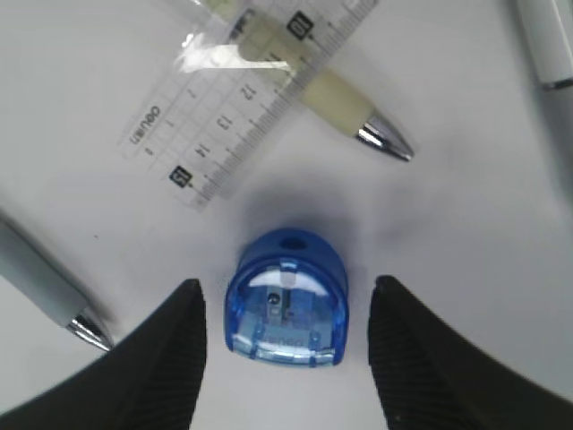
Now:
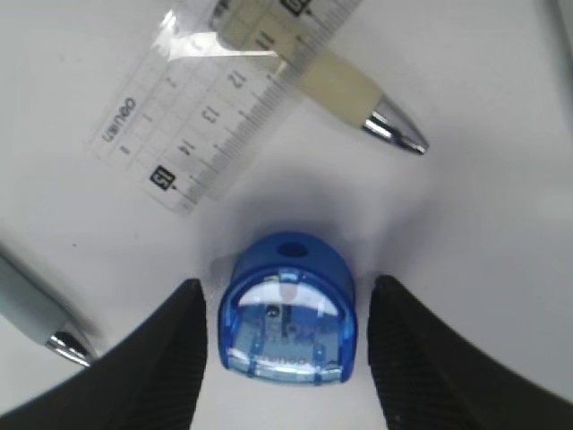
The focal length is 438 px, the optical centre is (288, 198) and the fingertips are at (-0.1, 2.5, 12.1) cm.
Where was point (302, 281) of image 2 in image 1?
[300, 270]
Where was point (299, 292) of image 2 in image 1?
[297, 280]
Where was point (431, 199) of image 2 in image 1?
[417, 200]
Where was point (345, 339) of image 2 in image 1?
[337, 325]
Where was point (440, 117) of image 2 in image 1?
[425, 128]
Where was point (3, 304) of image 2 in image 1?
[29, 288]
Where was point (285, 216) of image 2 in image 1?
[287, 214]
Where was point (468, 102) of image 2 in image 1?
[449, 116]
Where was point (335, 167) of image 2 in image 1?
[332, 171]
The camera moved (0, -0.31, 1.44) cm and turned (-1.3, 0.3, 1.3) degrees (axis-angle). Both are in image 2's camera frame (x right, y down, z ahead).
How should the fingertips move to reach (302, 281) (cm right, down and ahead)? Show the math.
In image 1: (300, 270)
Lens distortion: small
Corrected for the turn = (300, 270) rotated by (1.3, -0.3, -1.3) degrees = (299, 260)
Parallax in y = 260 - 281 = -21 px
Pixels from centre = 260 - 198 = 62 px
Depth = (focal length * move down - pixels from centre * move ahead) / parallax = (438 * (-0.31) - 62 * 1.44) / (-21) = (-135.78 - 89.28) / (-21) = -225.06 / (-21) = 10.7 cm
Right of the camera = (x - centre x) * depth / focal length = (302 - 288) * 10.7 / 438 = 0.3 cm
Down from the camera = (y - centre y) * depth / focal length = (281 - 198) * 10.7 / 438 = 2.0 cm
From the fingertips = (right, down, depth) - fingertips = (0.3, 2.0, 10.7) - (-0.1, 2.5, 12.1) = (0.4, -0.5, -1.4) cm
Between the fingers? maybe
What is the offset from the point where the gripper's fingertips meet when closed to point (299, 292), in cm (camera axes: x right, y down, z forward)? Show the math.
In image 1: (297, 280)
Lens distortion: small
Corrected for the turn = (297, 280) rotated by (1.3, -0.3, -1.3) degrees = (296, 270)
Parallax in y = 270 - 292 = -22 px
Pixels from centre = 270 - 198 = 72 px
Depth = (focal length * move down - pixels from centre * move ahead) / parallax = (438 * (-0.31) - 72 * 1.44) / (-22) = (-135.78 - 103.68) / (-22) = -239.46 / (-22) = 10.9 cm
Right of the camera = (x - centre x) * depth / focal length = (299 - 288) * 10.9 / 438 = 0.3 cm
Down from the camera = (y - centre y) * depth / focal length = (292 - 198) * 10.9 / 438 = 2.3 cm
From the fingertips = (right, down, depth) - fingertips = (0.3, 2.3, 10.9) - (-0.1, 2.5, 12.1) = (0.4, -0.2, -1.2) cm
Between the fingers? yes
